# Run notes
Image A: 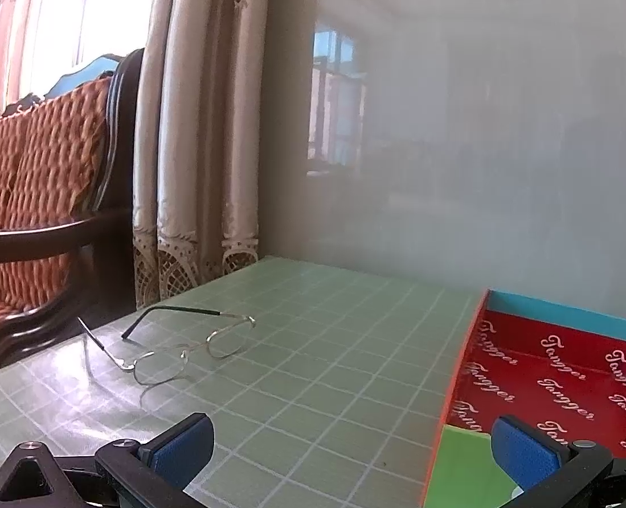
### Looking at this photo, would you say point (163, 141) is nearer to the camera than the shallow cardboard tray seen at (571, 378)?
No

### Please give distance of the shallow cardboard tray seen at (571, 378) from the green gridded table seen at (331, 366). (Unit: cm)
21.8 cm

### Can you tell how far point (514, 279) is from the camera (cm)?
54.5 cm

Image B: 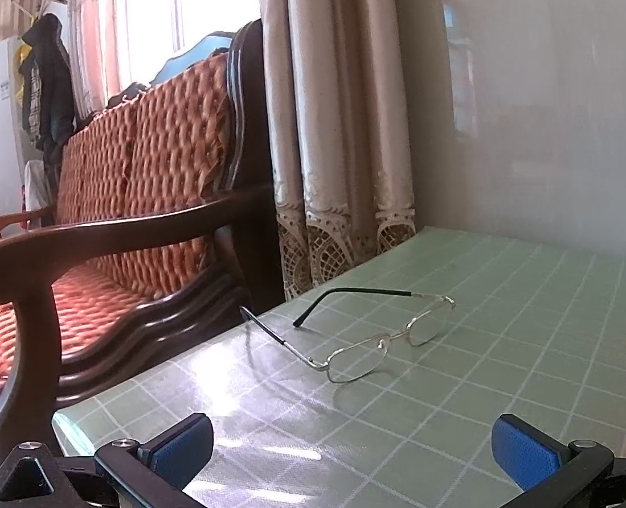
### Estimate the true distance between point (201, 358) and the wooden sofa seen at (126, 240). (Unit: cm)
30.2 cm

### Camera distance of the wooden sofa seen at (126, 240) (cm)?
54.6 cm

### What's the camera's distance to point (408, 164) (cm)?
62.3 cm

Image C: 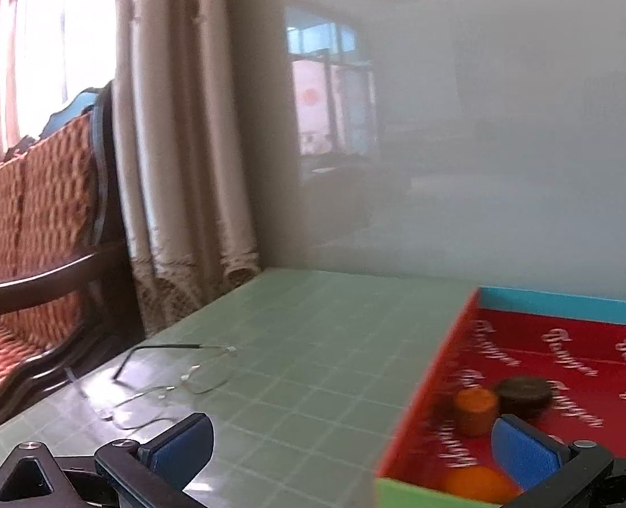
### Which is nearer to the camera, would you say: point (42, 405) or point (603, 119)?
Point (42, 405)

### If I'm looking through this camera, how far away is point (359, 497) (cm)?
21.0 cm

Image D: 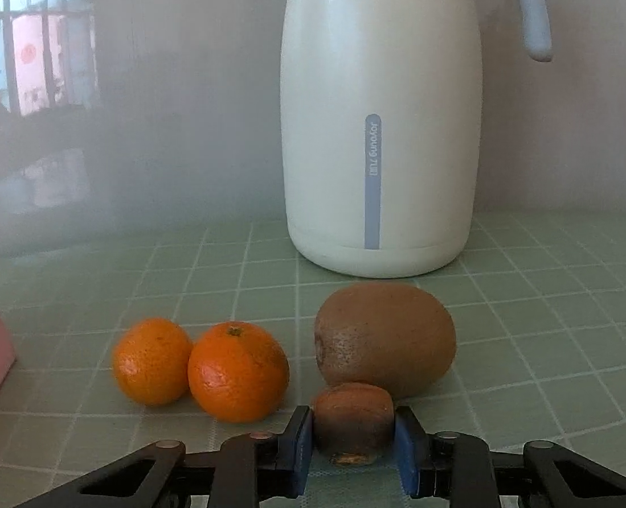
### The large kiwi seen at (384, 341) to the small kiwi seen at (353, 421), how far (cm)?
4.4 cm

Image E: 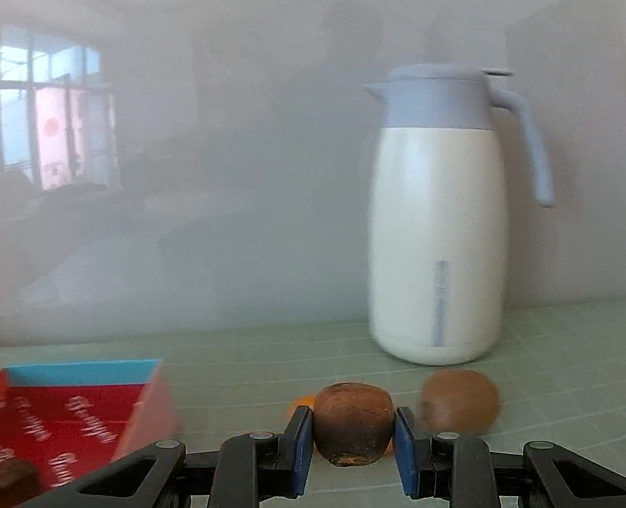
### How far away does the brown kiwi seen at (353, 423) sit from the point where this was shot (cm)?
11.8 cm

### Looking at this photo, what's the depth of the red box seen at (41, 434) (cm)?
29.2 cm

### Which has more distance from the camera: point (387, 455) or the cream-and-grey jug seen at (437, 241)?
The cream-and-grey jug seen at (437, 241)

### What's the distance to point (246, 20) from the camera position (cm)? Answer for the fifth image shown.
41.6 cm

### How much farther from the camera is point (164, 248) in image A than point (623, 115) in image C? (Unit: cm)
25.9 cm

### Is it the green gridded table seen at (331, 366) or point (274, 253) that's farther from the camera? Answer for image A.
Point (274, 253)

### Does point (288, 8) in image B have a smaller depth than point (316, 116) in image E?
No

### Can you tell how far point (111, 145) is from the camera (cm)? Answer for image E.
45.1 cm

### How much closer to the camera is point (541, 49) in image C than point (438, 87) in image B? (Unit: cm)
17.5 cm

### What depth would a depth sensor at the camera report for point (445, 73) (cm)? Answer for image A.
55.0 cm

